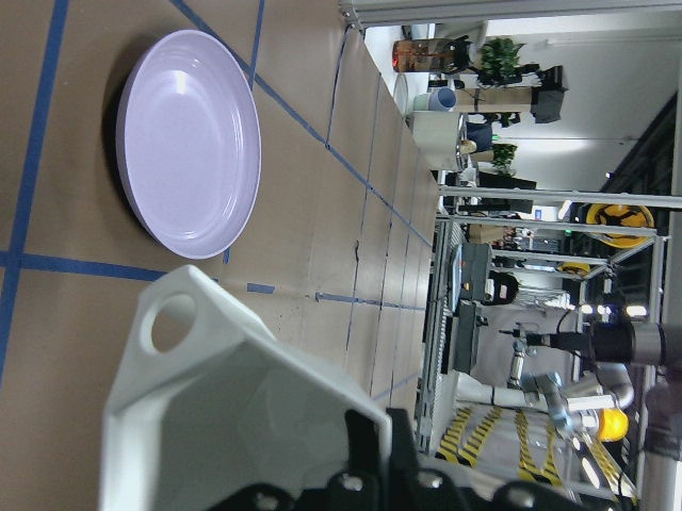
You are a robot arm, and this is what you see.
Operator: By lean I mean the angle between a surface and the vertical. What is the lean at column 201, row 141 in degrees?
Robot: 89
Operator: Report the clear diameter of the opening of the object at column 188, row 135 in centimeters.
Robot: 19.0
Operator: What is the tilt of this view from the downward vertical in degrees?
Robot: 71
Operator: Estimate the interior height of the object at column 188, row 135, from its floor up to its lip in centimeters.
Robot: 2.1
